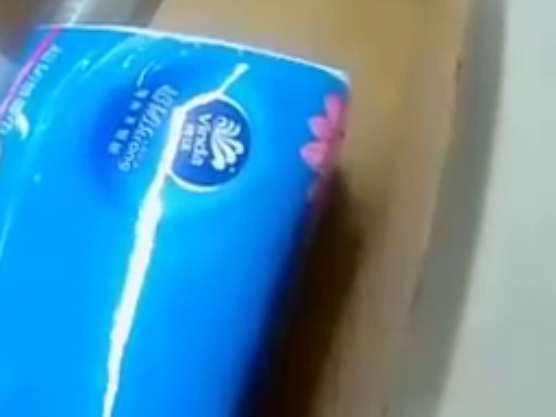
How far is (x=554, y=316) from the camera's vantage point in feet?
0.458

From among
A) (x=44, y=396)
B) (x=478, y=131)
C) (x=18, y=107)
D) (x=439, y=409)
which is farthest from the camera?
(x=478, y=131)

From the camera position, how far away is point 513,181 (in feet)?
0.507

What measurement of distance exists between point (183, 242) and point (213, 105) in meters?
0.031

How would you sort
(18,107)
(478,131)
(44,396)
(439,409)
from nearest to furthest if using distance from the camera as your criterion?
1. (44,396)
2. (18,107)
3. (439,409)
4. (478,131)

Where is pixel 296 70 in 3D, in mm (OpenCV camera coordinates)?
(4, -32, 103)

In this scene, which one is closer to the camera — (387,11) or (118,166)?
(118,166)

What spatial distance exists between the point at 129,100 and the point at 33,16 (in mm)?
89

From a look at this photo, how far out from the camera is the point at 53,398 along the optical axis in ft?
0.271

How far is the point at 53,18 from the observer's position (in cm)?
14.8

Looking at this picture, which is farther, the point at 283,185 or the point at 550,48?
the point at 550,48

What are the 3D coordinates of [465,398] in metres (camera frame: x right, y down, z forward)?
(0.063, 0.061, 0.134)

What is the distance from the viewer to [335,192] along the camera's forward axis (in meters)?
0.152

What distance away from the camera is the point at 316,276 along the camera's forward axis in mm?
142

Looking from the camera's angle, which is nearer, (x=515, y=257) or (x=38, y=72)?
(x=38, y=72)

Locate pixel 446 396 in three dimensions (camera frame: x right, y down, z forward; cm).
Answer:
(5.6, 6.0, 13.4)

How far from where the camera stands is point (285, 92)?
10.1cm

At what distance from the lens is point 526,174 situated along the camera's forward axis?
0.155 metres

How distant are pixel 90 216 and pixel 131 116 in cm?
2.4

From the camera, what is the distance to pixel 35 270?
0.090 m

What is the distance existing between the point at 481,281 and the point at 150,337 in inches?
4.39

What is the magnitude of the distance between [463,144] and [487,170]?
13 millimetres

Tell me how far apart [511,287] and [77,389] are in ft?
0.452
